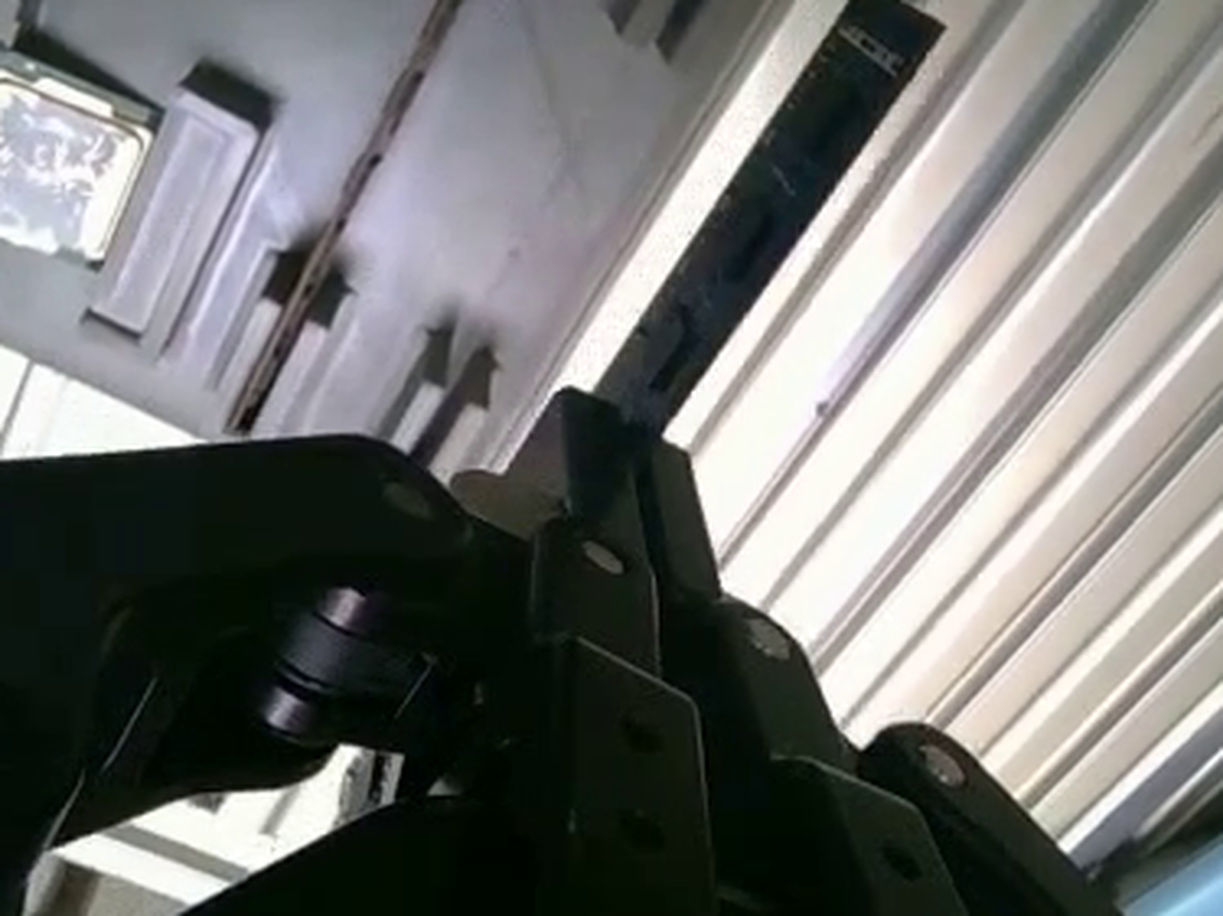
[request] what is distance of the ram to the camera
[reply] 5.5in
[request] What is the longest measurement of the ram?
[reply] 2.1in
